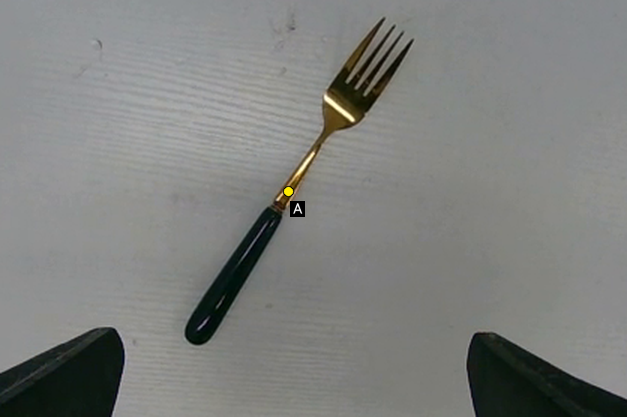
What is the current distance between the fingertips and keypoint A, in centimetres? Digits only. 16.7
